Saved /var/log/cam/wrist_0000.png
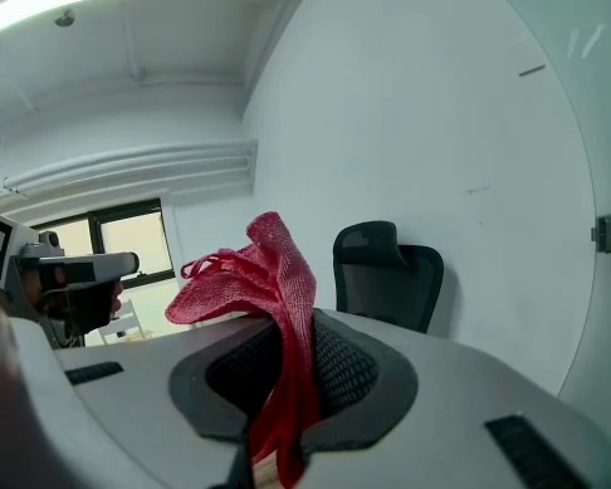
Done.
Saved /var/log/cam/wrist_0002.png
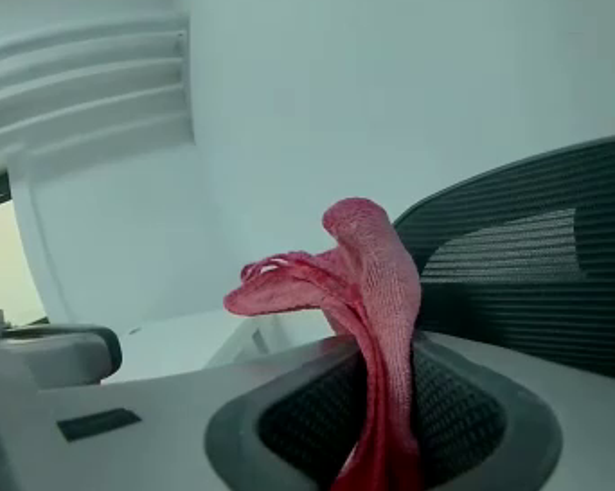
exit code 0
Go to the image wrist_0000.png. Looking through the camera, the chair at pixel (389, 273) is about 72 cm away.
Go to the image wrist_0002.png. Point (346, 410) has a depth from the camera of 9 cm.
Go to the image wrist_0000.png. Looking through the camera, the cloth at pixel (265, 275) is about 10 cm away.
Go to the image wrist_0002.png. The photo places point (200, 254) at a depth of 154 cm.
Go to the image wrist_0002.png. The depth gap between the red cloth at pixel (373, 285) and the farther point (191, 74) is 108 cm.
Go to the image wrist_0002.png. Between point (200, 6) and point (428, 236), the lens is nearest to point (428, 236).
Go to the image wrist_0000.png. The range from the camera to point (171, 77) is 146 cm.
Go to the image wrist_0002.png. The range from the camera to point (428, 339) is 9 cm.
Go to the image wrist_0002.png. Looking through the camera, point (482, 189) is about 13 cm away.
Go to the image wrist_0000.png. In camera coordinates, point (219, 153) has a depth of 165 cm.
